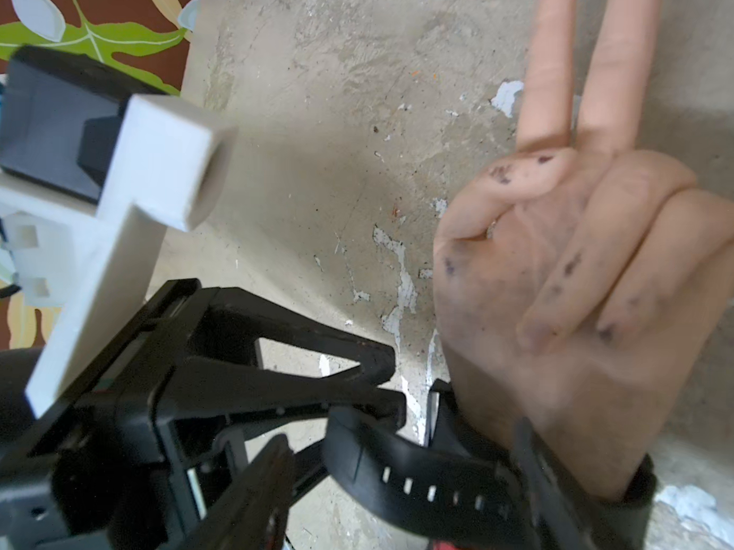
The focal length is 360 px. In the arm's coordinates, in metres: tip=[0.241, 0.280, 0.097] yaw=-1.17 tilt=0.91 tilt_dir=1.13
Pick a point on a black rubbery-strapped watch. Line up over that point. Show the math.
Black rubbery-strapped watch: at (464, 492)
Going straight down, the gripper lands at: (460, 428)
Error right in the picture ≈ 0.010 m
Error up in the picture ≈ -0.010 m
Picture right, in the arm's axes = (cos(yaw), sin(yaw)) = (cos(-1.17), sin(-1.17)) = (0.390, -0.921)
Picture up, in the arm's axes = (-sin(yaw), cos(yaw)) = (0.921, 0.390)
Move = error right × picture right + error up × picture up = 0.010 × (0.390, -0.921) + (-0.010) × (0.921, 0.390) = (-0.005, -0.013) m
Goal = tip + move = (0.241, 0.280) + (-0.005, -0.013) = (0.236, 0.267) m
Length of the move = √((-0.005)² + (-0.013)²) = 0.014 m
Lined up already (within 0.02 m)? 0.014 < 0.02, so yes
